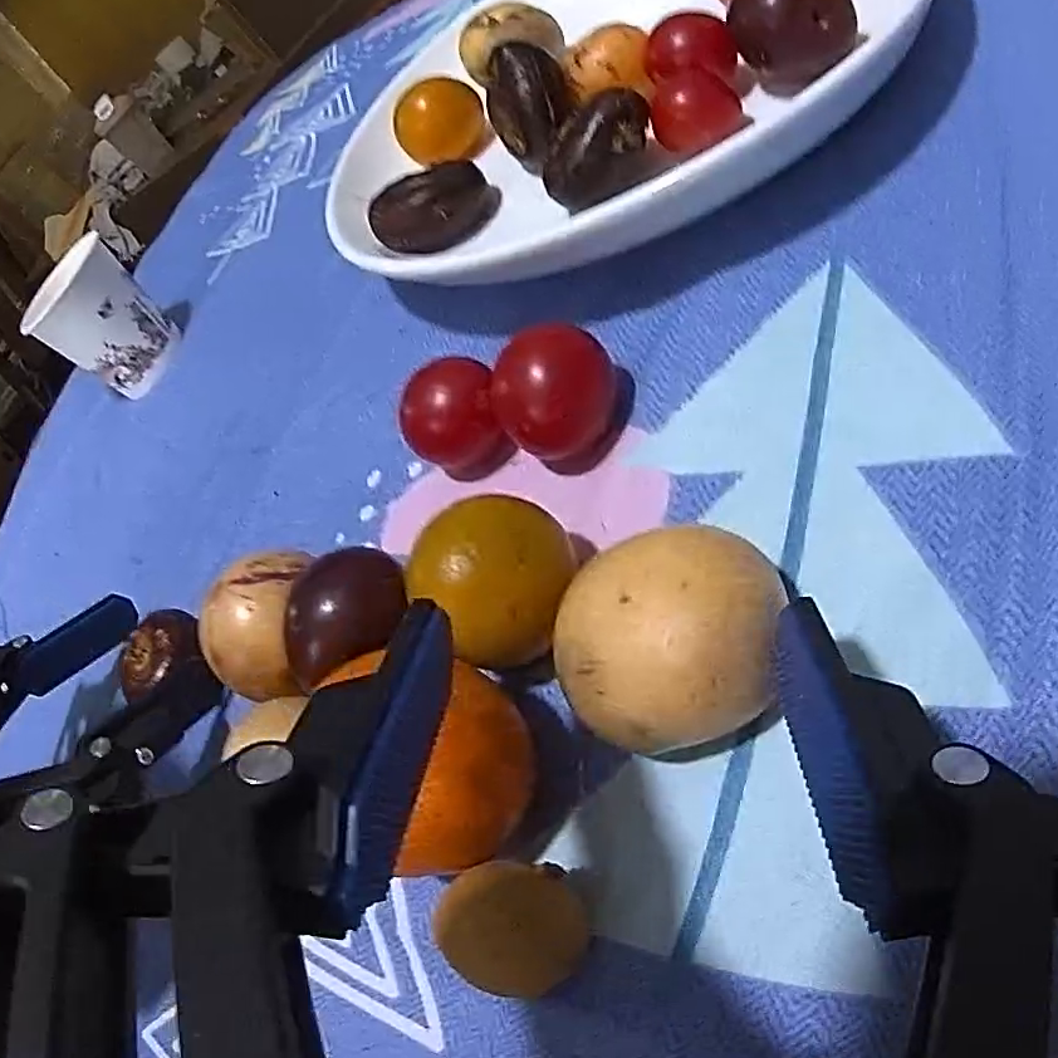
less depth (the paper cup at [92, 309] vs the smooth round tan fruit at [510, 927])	the smooth round tan fruit
